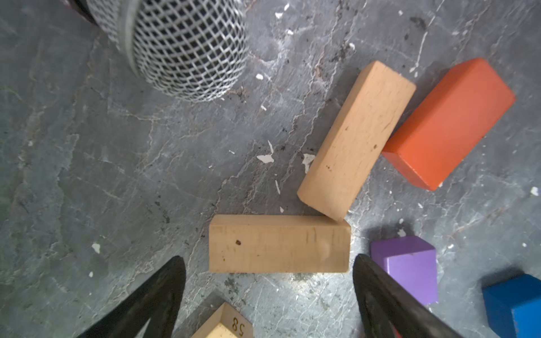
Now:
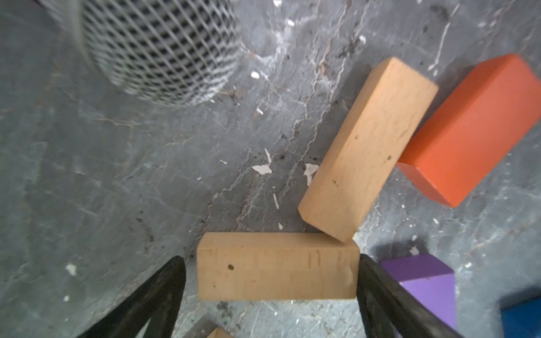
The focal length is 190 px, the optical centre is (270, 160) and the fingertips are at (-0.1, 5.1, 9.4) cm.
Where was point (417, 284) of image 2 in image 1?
[403, 260]
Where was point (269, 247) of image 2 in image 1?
[272, 225]
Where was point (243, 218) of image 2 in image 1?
[248, 202]
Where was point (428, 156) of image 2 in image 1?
[409, 145]
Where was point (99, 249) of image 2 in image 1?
[122, 229]
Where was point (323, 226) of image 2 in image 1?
[319, 206]
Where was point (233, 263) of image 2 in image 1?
[240, 239]
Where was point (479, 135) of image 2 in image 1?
[453, 127]
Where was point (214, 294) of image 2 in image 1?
[223, 267]
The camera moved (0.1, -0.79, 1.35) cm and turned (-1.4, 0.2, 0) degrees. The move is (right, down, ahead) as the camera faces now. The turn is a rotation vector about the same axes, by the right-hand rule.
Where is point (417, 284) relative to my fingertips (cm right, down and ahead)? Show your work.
Same point in image 1: (403, 260)
Lens distortion: small
Without the rotation = (403, 260) rotated by (1.4, -0.2, 0) degrees = (400, 254)
Parallax in y = 254 − 284 = -30 px
Pixels from centre = 254 − 160 = 94 px
Depth = (focal length × move down − pixels from centre × move ahead) / parallax = (190 × (-0.79) − 94 × 1.35) / (-30) = (-150.1 − 126.9) / (-30) = -277 / (-30) = 9.2 cm
Right of the camera ≈ 7.2 cm
Down from the camera ≈ 5.7 cm
Offset = (right, down, depth) − fingertips = (7.2, 5.7, 9.2) − (-0.1, 5.1, 9.4) = (7.3, 0.6, -0.2) cm
Between the fingers? no
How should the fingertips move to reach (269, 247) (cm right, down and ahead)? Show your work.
Same point in image 1: (272, 225)
Lens distortion: small
Without the rotation = (272, 225) rotated by (1.4, -0.2, 0) degrees = (271, 220)
Parallax in y = 220 − 247 = -27 px
Pixels from centre = 220 − 160 = 60 px
Depth = (focal length × move down − pixels from centre × move ahead) / parallax = (190 × (-0.79) − 60 × 1.35) / (-27) = (-150.1 − 81) / (-27) = -231.1 / (-27) = 8.6 cm
Right of the camera ≈ 0.0 cm
Down from the camera ≈ 3.7 cm
Offset = (right, down, depth) − fingertips = (0.0, 3.7, 8.6) − (-0.1, 5.1, 9.4) = (0.1, -1.4, -0.8) cm
Between the fingers? maybe
